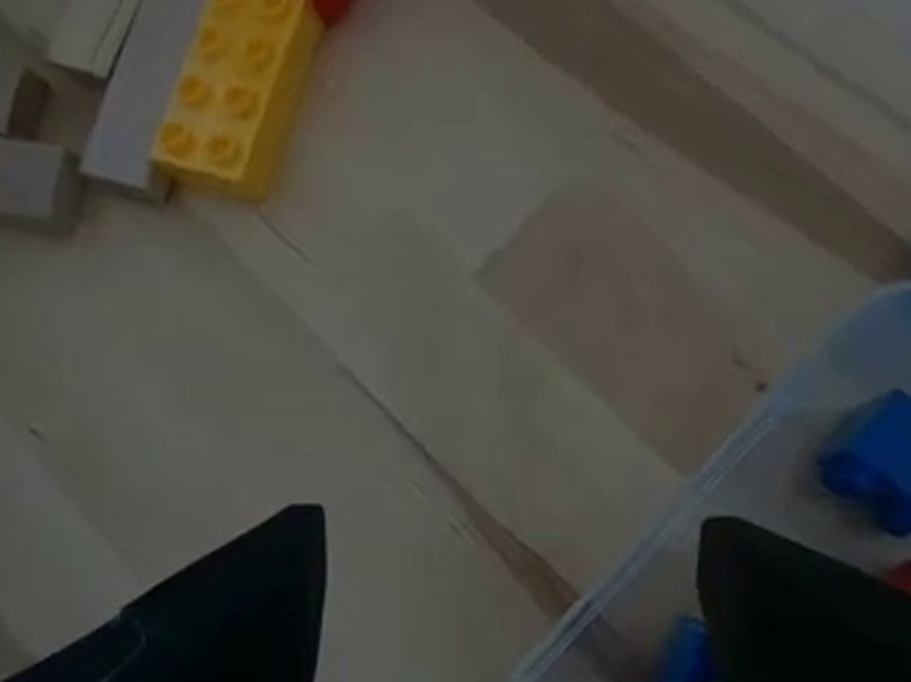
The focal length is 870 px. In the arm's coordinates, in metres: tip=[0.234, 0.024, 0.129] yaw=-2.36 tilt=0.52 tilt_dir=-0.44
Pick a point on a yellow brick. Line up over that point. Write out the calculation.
Yellow brick: at (230, 83)
Spot straight below the gripper: (572, 516)
Error right in the image ≈ -0.100 m
Error up in the image ≈ 0.130 m
Image right, in the arm's axes = (cos(yaw), sin(yaw)) = (cos(-2.36), sin(-2.36)) = (-0.710, -0.704)
Image up, in the arm's axes = (-sin(yaw), cos(yaw)) = (0.704, -0.710)
Move = error right × image right + error up × image up = -0.100 × (-0.710, -0.704) + 0.130 × (0.704, -0.710) = (0.163, -0.022) m
Target = tip + move = (0.234, 0.024) + (0.163, -0.022) = (0.397, 0.002) m
Distance to move = √(0.163² + (-0.022)²) = 0.164 m
Lined up before moving (within 0.02 m)? 0.164 ≥ 0.02, so no
